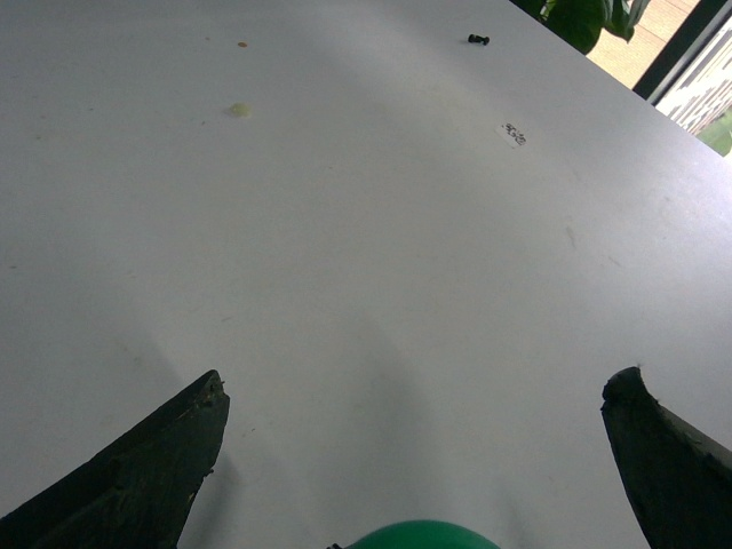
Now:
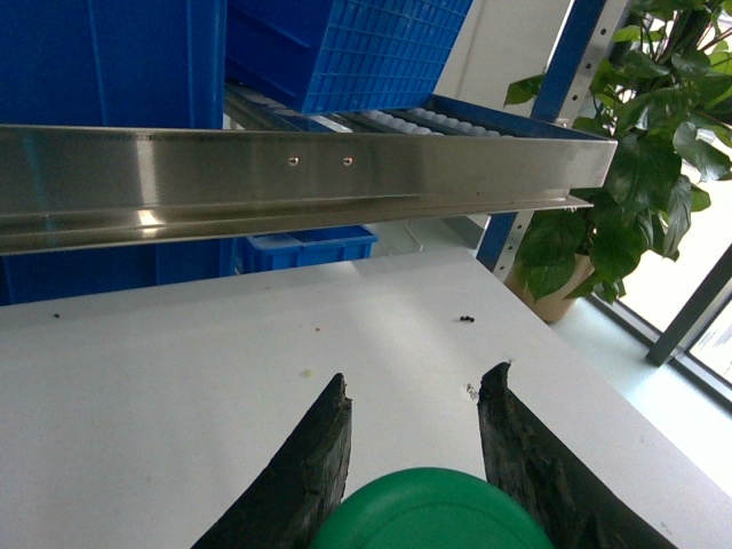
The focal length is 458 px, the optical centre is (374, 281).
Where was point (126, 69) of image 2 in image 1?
out of view
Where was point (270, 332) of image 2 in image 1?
[150, 46]
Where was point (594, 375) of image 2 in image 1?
[659, 112]
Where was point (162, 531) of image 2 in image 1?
out of view
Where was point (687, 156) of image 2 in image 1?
out of view
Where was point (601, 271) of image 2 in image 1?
hidden
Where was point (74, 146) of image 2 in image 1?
out of view
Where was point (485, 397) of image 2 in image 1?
on the gripper
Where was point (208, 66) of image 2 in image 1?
out of view
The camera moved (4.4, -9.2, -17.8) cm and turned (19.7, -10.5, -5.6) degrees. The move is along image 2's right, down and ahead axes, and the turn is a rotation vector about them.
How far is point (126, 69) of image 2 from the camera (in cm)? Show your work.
In image 1: out of view, so can't triangulate
Depth by eye: about 34.3 cm
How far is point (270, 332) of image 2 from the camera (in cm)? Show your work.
In image 1: (150, 46)
Lens distortion: small
With the camera's turn undone = (150, 46) rotated by (-19.7, 10.5, 5.6) degrees = (277, 216)
Disparity in y = 216 - 332 = -116 px
Pixels from centre = 216 - 281 = -65 px
Depth = (focal length * move down - pixels from centre * move ahead) / disparity = (458 * (-9.2) - (-65) * (-17.8)) / (-116) = (-4213.6 - 1157) / (-116) = -5370.6 / (-116) = 46.3 cm
